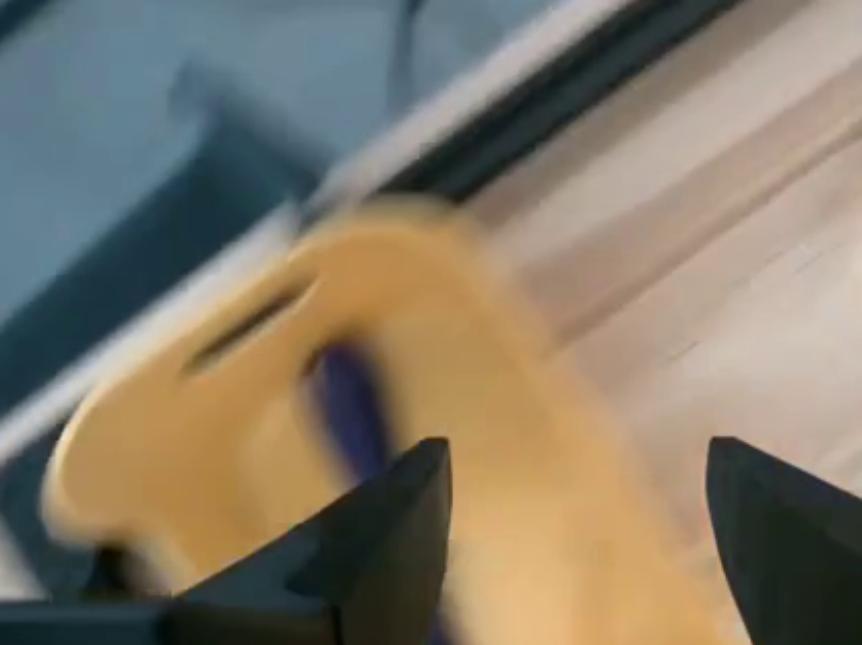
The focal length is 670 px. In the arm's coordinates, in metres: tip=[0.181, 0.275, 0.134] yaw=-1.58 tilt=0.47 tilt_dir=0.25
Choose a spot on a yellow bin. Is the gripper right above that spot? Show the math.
Yellow bin: pixel (195, 464)
Spot straight below the gripper: (602, 447)
Gap right in the picture ≈ -0.144 m
Gap up in the picture ≈ -0.005 m
Picture right, in the arm's axes = (cos(yaw), sin(yaw)) = (cos(-1.58), sin(-1.58)) = (-0.009, -1.000)
Picture up, in the arm's axes = (-sin(yaw), cos(yaw)) = (1.000, -0.009)
Move = gap right · picture right + gap up · picture up = -0.144 · (-0.009, -1.000) + (-0.005) · (1.000, -0.009) = (-0.004, 0.144) m
New position = tip + move = (0.181, 0.275) + (-0.004, 0.144) = (0.177, 0.419) m
Length of the move = √((-0.004)² + 0.144²) = 0.144 m
Lined up (within 0.02 m)? 0.144 ≥ 0.02, so no
